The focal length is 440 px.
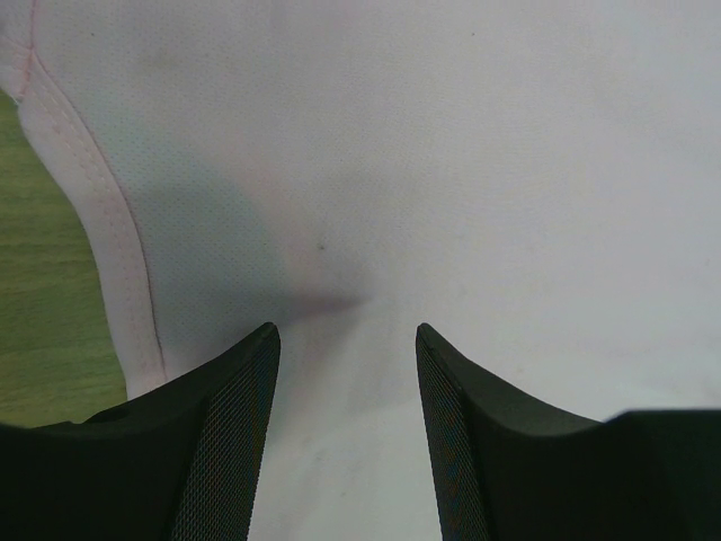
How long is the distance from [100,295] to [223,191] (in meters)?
0.051

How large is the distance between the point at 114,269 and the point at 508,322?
0.160 metres

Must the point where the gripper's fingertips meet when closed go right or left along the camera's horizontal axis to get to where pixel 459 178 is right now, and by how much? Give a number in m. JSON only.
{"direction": "right", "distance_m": 0.043}

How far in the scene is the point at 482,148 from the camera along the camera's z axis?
6.63 inches

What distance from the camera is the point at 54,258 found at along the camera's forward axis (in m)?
0.130

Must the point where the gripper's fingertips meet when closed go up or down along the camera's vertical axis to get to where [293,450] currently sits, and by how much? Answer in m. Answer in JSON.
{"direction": "down", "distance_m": 0.054}

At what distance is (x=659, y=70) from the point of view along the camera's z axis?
18.6cm

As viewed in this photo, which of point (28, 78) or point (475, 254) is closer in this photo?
point (28, 78)

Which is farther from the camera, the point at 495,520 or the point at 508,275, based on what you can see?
the point at 508,275

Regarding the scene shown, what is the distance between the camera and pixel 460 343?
0.643ft

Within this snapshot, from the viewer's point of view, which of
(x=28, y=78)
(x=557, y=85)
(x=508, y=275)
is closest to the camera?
(x=28, y=78)

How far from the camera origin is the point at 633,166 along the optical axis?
19.9 centimetres

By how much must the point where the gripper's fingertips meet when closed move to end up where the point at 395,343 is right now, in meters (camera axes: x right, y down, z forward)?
(0.020, 0.009, 0.035)

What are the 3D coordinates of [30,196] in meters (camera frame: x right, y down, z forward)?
(-0.094, -0.022, 0.123)

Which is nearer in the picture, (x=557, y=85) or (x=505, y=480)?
(x=505, y=480)

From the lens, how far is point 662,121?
7.72 inches

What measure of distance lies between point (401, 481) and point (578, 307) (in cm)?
12.1

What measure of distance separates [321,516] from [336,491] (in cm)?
1.4

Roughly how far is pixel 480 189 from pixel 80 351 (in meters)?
0.153

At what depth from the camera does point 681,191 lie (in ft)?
0.704

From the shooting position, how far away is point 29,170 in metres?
0.121

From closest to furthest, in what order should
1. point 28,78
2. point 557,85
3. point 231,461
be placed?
point 231,461, point 28,78, point 557,85

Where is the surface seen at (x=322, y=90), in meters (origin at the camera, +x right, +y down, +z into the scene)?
(-0.013, -0.059, 0.141)

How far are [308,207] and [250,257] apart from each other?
0.085 ft

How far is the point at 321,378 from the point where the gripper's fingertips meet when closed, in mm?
37

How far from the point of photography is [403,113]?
0.502 feet

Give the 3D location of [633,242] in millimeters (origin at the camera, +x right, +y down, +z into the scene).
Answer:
(133, -16, 215)
